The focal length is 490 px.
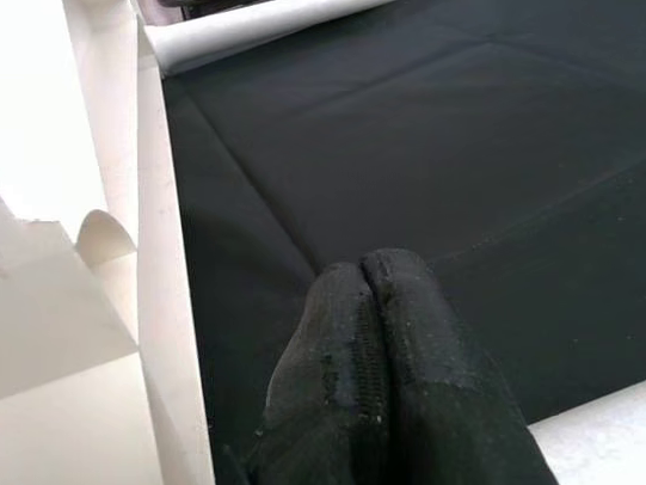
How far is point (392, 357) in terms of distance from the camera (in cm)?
6.7

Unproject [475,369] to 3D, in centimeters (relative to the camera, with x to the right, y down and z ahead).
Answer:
(2.0, 1.7, 6.4)

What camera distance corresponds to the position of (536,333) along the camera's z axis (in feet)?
0.641

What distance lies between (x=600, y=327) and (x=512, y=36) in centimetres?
36.2

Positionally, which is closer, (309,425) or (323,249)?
(309,425)

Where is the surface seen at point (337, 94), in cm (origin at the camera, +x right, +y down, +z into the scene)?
(1.3, -13.6, 44.3)

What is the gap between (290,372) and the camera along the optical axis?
0.220 feet

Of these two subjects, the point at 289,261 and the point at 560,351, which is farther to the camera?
the point at 289,261

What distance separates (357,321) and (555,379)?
0.467 feet

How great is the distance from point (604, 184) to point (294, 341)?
246 mm

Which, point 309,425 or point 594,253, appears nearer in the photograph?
point 309,425

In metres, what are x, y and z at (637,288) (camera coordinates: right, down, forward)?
(0.132, 0.019, 0.201)

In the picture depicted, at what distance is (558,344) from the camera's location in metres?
0.190

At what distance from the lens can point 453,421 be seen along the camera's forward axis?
0.058 m

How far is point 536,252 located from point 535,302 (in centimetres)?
3.4

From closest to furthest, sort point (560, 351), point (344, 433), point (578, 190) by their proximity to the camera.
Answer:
1. point (344, 433)
2. point (560, 351)
3. point (578, 190)

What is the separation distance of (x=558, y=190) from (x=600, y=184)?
0.021 m

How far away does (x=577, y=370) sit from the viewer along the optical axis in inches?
7.12

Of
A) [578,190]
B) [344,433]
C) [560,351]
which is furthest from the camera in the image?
[578,190]

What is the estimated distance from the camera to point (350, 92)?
0.440m

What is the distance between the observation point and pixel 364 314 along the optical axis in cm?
7.3

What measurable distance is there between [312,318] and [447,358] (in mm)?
21

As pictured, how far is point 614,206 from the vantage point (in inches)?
9.59
